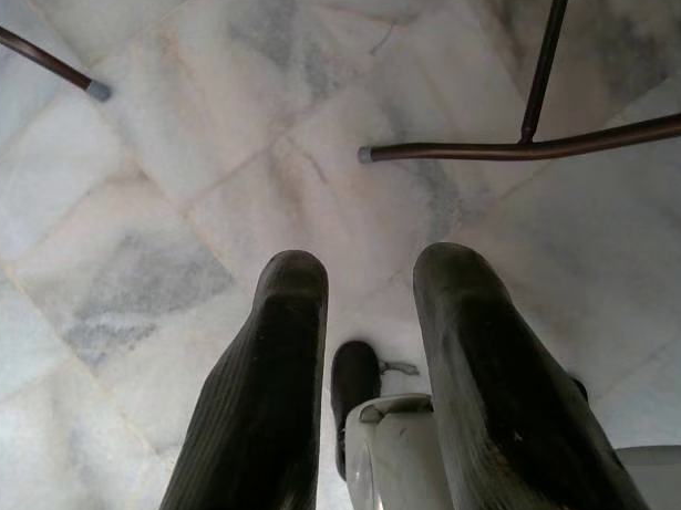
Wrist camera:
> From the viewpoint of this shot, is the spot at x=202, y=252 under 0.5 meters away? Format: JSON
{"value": false}
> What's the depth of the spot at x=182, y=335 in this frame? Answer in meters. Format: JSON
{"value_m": 0.661}
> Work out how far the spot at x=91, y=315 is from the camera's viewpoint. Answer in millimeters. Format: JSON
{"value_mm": 663}
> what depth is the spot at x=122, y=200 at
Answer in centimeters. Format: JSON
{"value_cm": 67.8}
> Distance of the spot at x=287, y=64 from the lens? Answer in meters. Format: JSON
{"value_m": 0.699}
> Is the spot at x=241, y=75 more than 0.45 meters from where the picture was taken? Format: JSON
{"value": true}
